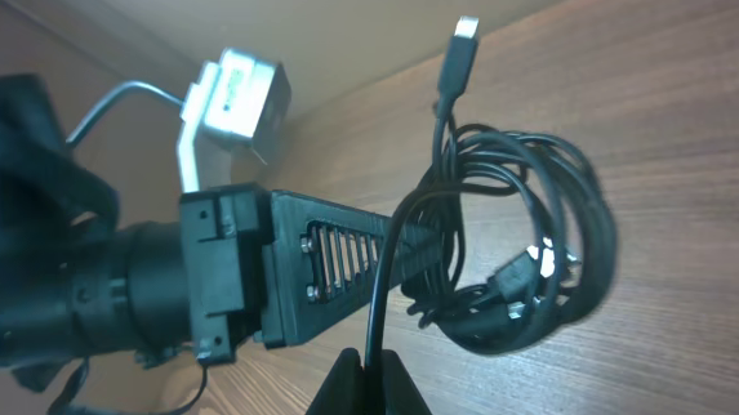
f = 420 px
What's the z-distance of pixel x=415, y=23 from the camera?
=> 61 centimeters
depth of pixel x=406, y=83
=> 67 centimeters
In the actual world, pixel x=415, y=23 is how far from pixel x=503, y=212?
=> 34 centimeters
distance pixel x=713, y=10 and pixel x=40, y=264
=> 49 centimeters
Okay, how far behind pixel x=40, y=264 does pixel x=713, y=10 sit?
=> 17 centimeters
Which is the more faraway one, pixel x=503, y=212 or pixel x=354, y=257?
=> pixel x=503, y=212
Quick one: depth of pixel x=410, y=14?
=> 60 centimeters
